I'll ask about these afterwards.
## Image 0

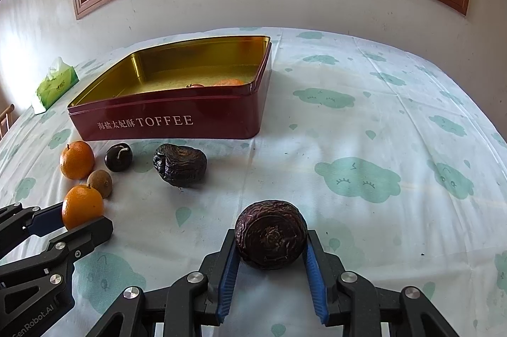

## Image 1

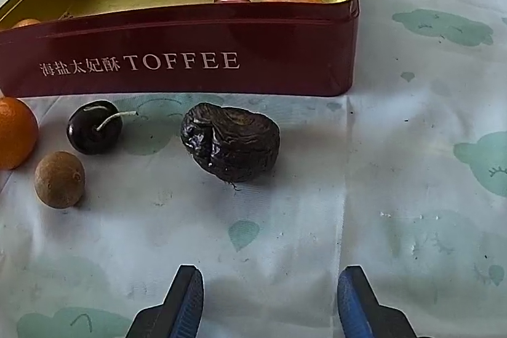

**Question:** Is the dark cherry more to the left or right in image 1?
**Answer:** Left

